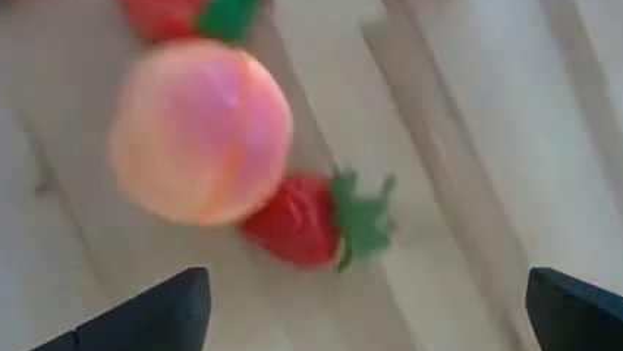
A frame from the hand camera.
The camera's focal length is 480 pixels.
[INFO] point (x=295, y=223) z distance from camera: 15 cm.
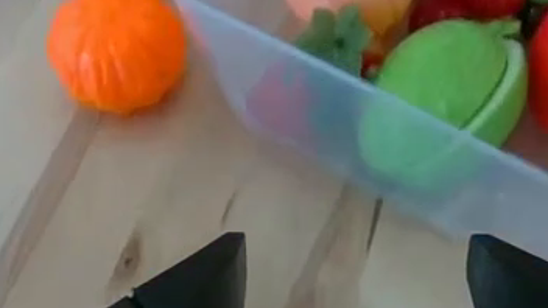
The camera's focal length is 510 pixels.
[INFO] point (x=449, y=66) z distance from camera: 17 cm.
